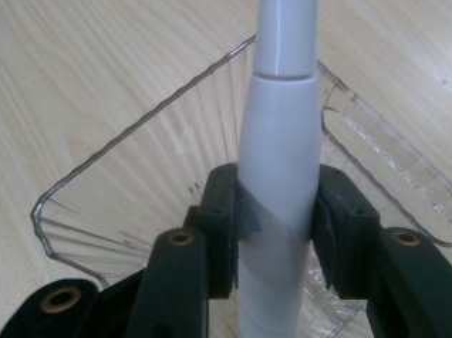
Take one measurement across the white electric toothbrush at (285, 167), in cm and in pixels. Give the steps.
Physical size ≈ 2.2 cm
Edge pixels: (238, 165), (317, 169)
Apparent size = √((317 - 238)² + (169 - 165)²) = 79 px
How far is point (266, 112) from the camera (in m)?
0.077
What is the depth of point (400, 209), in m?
0.197
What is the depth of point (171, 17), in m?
0.253
